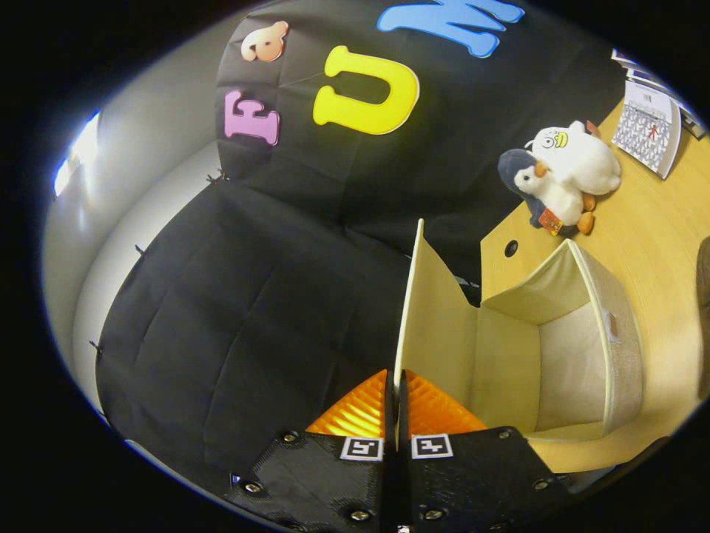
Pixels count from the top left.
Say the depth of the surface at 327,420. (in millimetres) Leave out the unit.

82

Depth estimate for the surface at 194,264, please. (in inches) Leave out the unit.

32.9

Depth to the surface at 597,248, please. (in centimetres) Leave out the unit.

28.1

